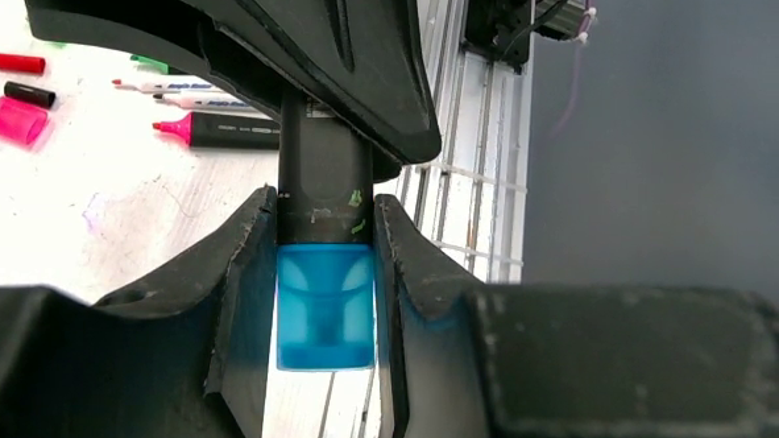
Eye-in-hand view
fingertips to the red cap at (19, 63) along approach axis (centimeters) = 20
required lateral move for the pink cap at (15, 122) = left
the pink-tipped marker at (232, 131) distance (gripper tips) (centimeters) = 25
the black cap at (30, 94) lateral side = left
lateral correction for the red cap at (19, 63) = left
the black cap at (30, 94) camera distance (centimeters) = 36
fingertip distance (the blue cap at (324, 310)) (centimeters) = 3
